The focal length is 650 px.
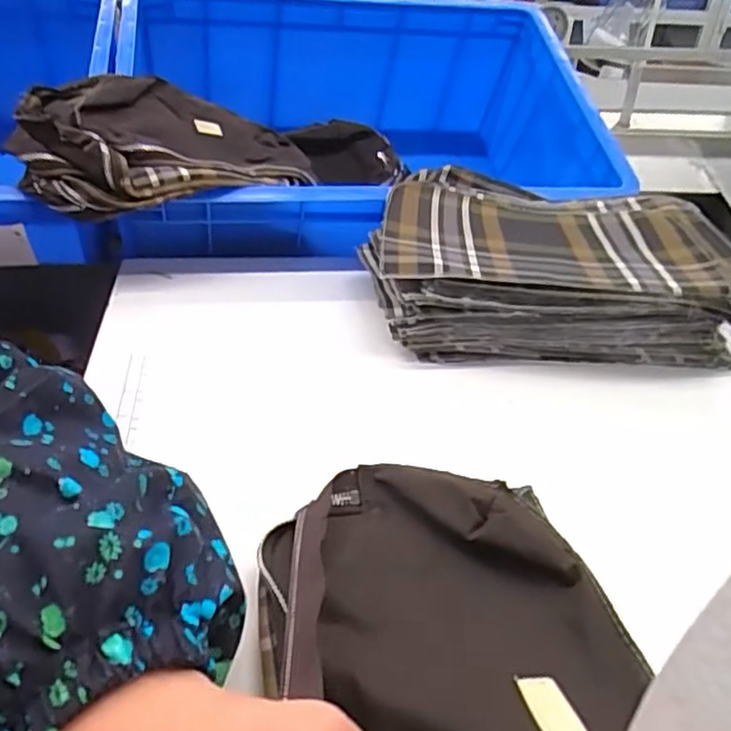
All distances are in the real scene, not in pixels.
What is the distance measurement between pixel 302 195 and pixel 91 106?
0.208 meters

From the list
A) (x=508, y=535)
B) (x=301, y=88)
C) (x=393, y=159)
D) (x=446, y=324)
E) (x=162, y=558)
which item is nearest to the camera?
(x=162, y=558)

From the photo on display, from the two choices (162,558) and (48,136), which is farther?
(48,136)

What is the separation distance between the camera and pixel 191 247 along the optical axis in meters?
0.614

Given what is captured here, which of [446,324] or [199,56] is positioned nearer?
[446,324]

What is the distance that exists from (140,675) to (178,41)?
76.1 cm

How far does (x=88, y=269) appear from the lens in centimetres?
60.3

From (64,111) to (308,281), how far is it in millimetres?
261

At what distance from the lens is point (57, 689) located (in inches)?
7.60

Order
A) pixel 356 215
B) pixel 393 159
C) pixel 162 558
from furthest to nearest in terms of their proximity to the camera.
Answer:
pixel 393 159 → pixel 356 215 → pixel 162 558

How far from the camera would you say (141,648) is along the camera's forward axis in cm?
20.6

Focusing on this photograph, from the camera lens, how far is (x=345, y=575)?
1.048ft

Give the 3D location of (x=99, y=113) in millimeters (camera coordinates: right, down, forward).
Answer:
(-240, -228, 557)

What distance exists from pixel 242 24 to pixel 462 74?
314mm

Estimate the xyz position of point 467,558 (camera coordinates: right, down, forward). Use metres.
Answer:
(0.050, 0.095, 0.338)

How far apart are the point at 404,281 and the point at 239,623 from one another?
0.286 metres

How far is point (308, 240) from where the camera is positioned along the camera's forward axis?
0.638 metres

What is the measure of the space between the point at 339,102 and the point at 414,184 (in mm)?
385

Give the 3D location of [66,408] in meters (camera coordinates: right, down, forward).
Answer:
(-0.141, 0.020, 0.299)

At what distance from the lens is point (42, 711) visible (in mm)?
190

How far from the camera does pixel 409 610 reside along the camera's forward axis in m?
0.313

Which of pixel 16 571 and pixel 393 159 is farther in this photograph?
pixel 393 159

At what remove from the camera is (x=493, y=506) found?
354mm
